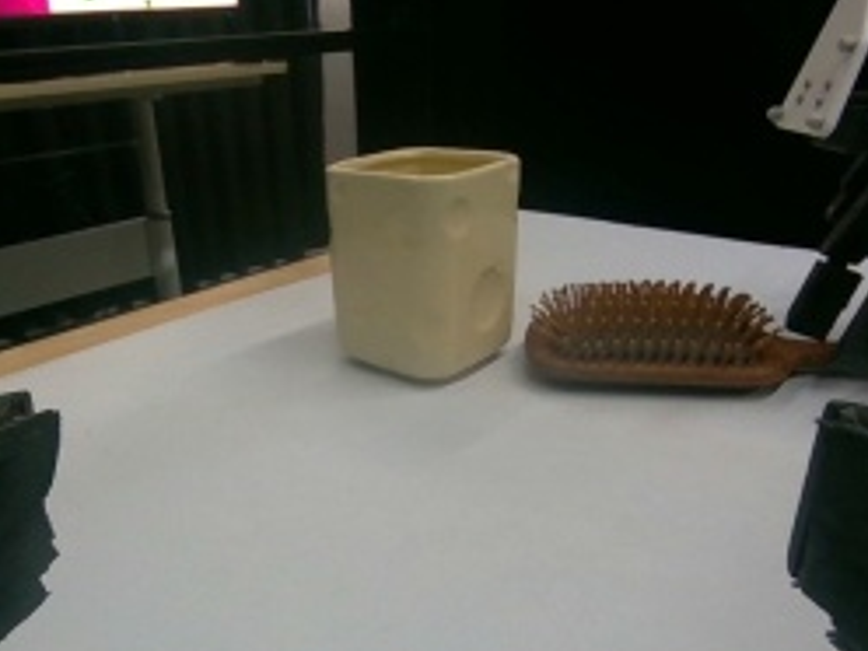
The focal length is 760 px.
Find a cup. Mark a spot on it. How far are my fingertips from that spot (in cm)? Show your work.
Where the fingertips would meet: pixel (413, 409), depth ≈ 11.2 cm
Cup: pixel (428, 264), depth ≈ 37.2 cm
Ahead = object depth - fingertip depth = 37.2 - 11.2 = 26.0 cm
Right of the fingertips ≈ 3.0 cm
Down from the fingertips ≈ -6.7 cm
Distance = sqrt(ahead^2 + right^2 + down^2) = sqrt(26.0^2 + 3.0^2 + (-6.7)^2) = 27.0 cm
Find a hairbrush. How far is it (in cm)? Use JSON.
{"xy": [659, 327], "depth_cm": 37.8}
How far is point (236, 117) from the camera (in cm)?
241.7
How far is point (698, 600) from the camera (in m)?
0.249
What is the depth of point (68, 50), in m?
1.093
